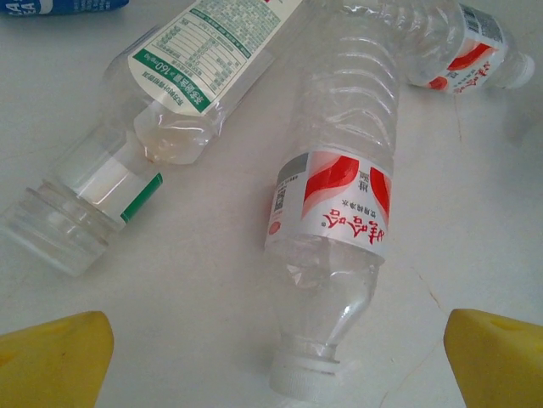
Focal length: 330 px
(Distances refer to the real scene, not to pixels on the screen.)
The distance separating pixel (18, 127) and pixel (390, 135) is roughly 20.6 cm.
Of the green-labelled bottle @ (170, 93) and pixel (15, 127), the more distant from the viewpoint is pixel (15, 127).
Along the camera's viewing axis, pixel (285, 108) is 24.4 cm out.
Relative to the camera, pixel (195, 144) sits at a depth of 16.4 cm.
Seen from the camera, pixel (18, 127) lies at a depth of 17.6 cm.
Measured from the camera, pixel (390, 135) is 19.6 cm away.
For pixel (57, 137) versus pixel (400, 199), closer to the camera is pixel (57, 137).
